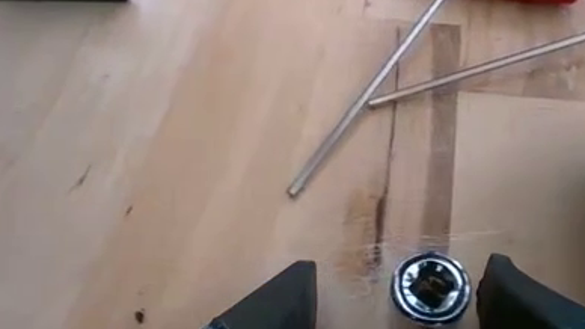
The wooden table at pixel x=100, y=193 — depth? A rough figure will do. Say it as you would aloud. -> Fourteen centimetres.
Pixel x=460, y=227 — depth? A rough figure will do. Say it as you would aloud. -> Twelve centimetres.
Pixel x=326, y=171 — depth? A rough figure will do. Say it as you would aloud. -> Thirteen centimetres.
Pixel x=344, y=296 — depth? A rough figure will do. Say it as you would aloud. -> Eleven centimetres.
